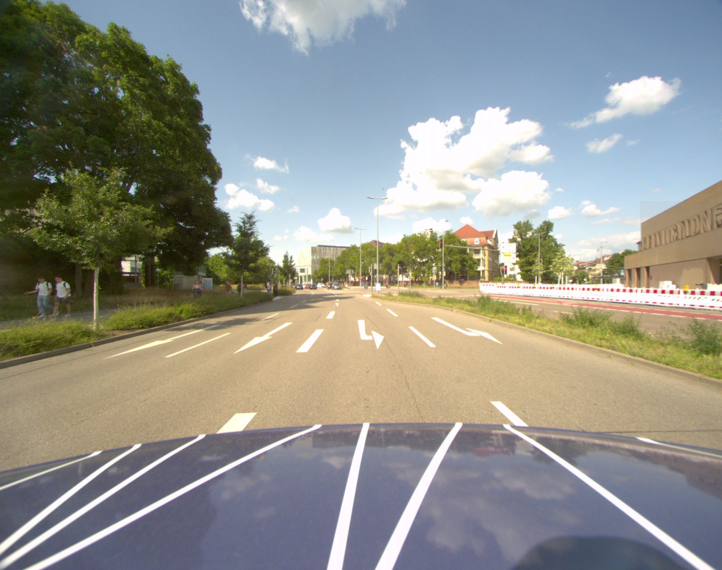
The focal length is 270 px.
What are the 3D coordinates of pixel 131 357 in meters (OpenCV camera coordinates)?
(-5.68, 1.80, 6.90)

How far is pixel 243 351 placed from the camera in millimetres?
7126

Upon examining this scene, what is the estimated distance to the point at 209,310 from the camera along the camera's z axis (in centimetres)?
1403

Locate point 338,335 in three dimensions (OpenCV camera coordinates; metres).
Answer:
(-0.71, 1.64, 8.86)

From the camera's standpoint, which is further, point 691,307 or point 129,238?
point 691,307

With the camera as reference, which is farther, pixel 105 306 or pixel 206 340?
pixel 105 306

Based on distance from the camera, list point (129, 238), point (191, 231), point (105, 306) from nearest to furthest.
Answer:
point (129, 238) → point (105, 306) → point (191, 231)

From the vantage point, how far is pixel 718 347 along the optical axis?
4886 millimetres

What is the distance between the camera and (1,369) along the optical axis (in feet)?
19.1

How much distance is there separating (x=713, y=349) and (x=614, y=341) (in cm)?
170

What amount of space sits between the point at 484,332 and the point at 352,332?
427cm

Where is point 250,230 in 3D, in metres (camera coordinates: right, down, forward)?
(-8.02, -4.01, 20.22)

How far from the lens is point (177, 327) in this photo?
11.2 m

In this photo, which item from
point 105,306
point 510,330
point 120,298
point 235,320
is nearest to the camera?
point 510,330

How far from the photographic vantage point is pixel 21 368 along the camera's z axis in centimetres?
609

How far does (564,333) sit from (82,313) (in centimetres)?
2128

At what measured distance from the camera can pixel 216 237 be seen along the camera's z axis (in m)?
22.2

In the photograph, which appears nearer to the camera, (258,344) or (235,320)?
(258,344)

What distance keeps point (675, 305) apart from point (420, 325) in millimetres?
16196

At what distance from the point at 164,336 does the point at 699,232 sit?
106 ft

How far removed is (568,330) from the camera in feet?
26.4

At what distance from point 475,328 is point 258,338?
23.9 feet

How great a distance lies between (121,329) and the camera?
947cm
